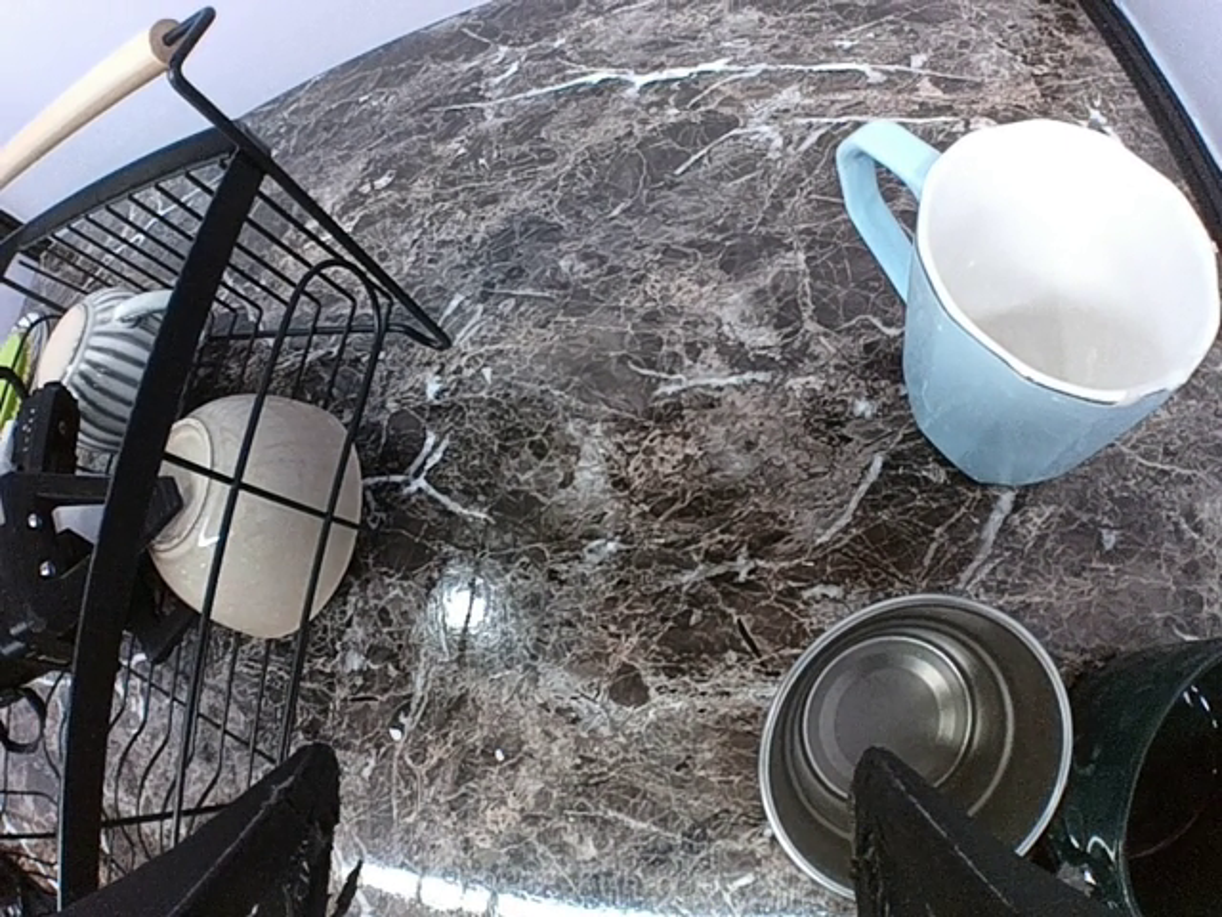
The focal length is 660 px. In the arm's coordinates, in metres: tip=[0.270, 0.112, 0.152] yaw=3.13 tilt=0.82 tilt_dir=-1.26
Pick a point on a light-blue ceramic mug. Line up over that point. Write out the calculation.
Light-blue ceramic mug: pixel (1054, 277)
Going straight down, the gripper lands at: (724, 720)
Offset right in the image ≈ 0.130 m
Offset up in the image ≈ 0.131 m
Image right, in the arm's axes = (cos(yaw), sin(yaw)) = (cos(3.13), sin(3.13)) = (-1.000, 0.012)
Image up, in the arm's axes = (-sin(yaw), cos(yaw)) = (-0.012, -1.000)
Move = offset right × image right + offset up × image up = 0.130 × (-1.000, 0.012) + 0.131 × (-0.012, -1.000) = (-0.132, -0.129) m
New position = tip + move = (0.270, 0.112) + (-0.132, -0.129) = (0.138, -0.017) m
Distance to move = √((-0.132)² + (-0.129)²) = 0.185 m
Lined up before moving (within 0.02 m)? 0.185 ≥ 0.02, so no
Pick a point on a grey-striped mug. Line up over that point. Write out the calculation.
Grey-striped mug: pixel (104, 339)
Going straight down, the gripper lands at: (724, 720)
Offset right in the image ≈ -0.307 m
Offset up in the image ≈ 0.175 m
Image right, in the arm's axes = (cos(yaw), sin(yaw)) = (cos(3.13), sin(3.13)) = (-1.000, 0.012)
Image up, in the arm's axes = (-sin(yaw), cos(yaw)) = (-0.012, -1.000)
Move = offset right × image right + offset up × image up = -0.307 × (-1.000, 0.012) + 0.175 × (-0.012, -1.000) = (0.305, -0.179) m
New position = tip + move = (0.270, 0.112) + (0.305, -0.179) = (0.575, -0.067) m
Distance to move = √(0.305² + (-0.179)²) = 0.354 m
Lined up before moving (within 0.02 m)? 0.354 ≥ 0.02, so no
